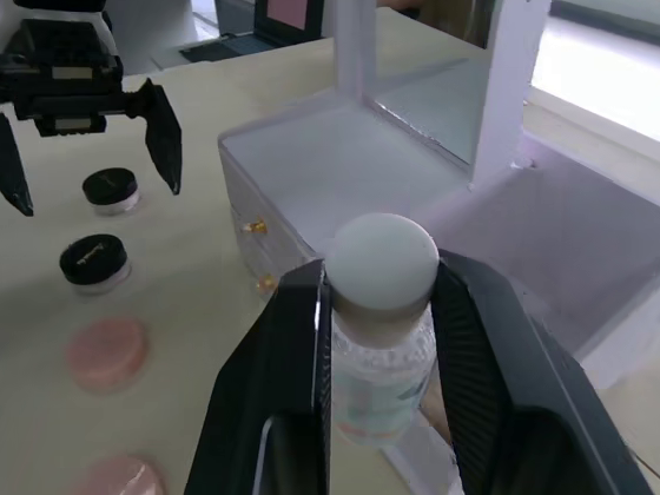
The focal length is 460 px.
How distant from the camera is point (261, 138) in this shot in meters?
0.35

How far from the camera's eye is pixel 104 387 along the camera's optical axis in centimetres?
32.7

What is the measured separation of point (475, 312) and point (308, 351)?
2.6 cm

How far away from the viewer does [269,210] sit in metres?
0.29

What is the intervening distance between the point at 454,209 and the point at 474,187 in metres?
0.02

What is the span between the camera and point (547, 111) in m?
0.64

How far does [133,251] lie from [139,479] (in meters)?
0.21

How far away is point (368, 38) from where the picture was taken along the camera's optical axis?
1.166 ft

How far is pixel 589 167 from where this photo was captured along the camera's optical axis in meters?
0.29

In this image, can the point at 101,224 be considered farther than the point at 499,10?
Yes

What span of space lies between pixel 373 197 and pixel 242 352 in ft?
0.77

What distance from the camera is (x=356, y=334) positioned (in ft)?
0.32

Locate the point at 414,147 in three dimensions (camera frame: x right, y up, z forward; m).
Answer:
(0.062, 0.073, 0.336)

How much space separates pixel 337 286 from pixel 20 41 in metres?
0.25

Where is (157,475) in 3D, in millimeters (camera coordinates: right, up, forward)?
(-105, -138, 283)

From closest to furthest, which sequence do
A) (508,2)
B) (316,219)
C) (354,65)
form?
(508,2) → (316,219) → (354,65)

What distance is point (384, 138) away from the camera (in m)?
0.35

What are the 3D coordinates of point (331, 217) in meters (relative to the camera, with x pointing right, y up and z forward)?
(0.001, 0.018, 0.280)

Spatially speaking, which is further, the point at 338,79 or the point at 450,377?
the point at 338,79

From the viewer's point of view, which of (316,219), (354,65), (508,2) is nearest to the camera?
(508,2)

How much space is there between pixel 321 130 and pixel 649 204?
22.7 centimetres

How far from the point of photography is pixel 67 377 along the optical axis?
33.3cm
